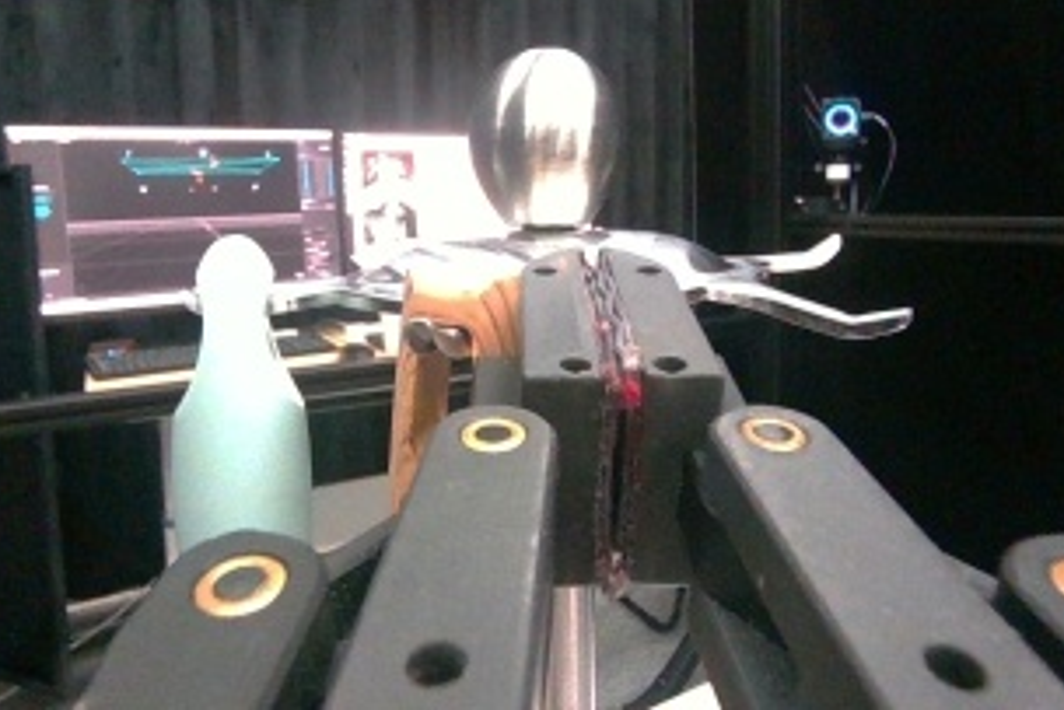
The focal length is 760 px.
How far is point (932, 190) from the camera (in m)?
1.292
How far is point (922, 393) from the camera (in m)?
1.313
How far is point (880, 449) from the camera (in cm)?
138.8
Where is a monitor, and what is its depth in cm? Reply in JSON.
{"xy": [145, 190], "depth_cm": 145.4}
